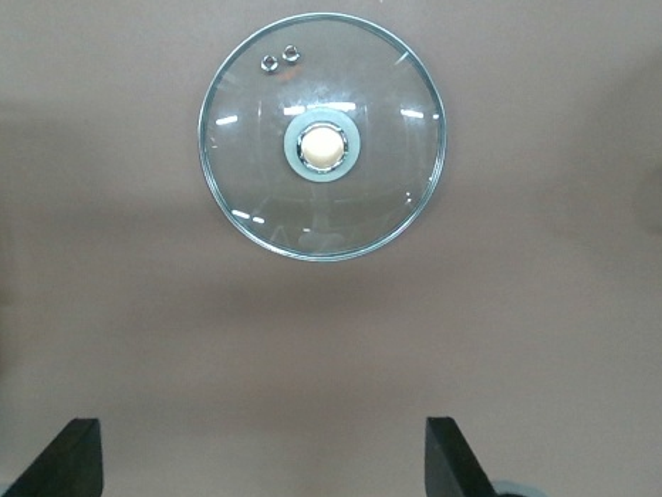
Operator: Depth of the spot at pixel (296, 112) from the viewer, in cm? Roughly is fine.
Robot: roughly 53 centimetres
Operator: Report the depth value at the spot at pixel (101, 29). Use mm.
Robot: roughly 497 millimetres
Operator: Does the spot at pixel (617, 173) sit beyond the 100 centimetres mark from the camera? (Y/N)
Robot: N
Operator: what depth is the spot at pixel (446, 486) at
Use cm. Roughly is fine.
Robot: roughly 13 centimetres
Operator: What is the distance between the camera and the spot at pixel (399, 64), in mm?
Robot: roughly 521 millimetres
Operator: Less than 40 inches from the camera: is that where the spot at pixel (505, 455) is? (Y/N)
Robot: Y
